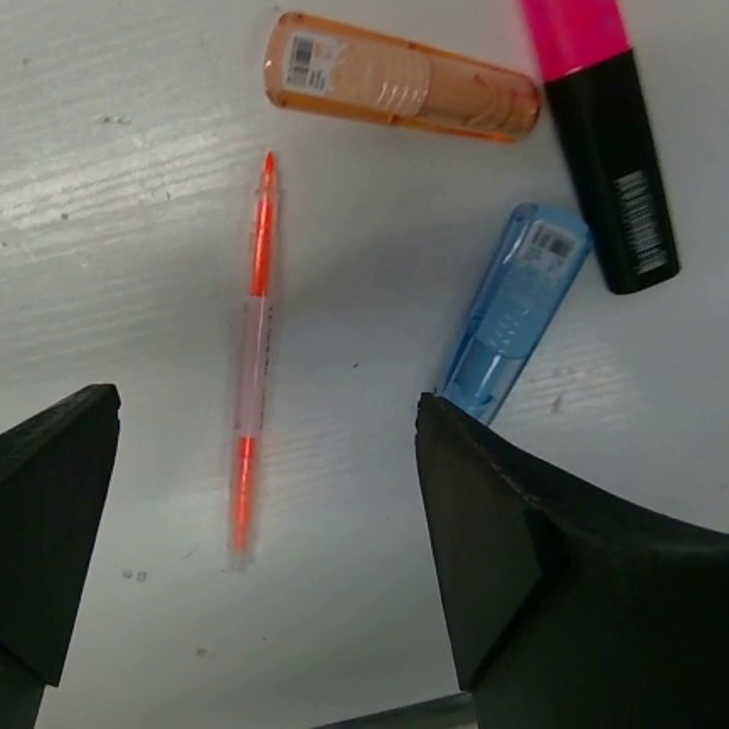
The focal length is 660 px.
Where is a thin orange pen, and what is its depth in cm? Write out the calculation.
Location: (258, 303)
Opposite edges: (236, 556), (272, 153)
Apparent size = sqrt((272 - 236)**2 + (556 - 153)**2) = 405 px
Actual size ~ 14.3 cm
Distance from the camera = focal length * actual size / apparent size = 660 * 14.3 / 405 = 23.3 cm
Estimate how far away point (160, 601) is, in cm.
24.5
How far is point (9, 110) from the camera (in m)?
0.206
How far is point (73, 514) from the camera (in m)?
0.121
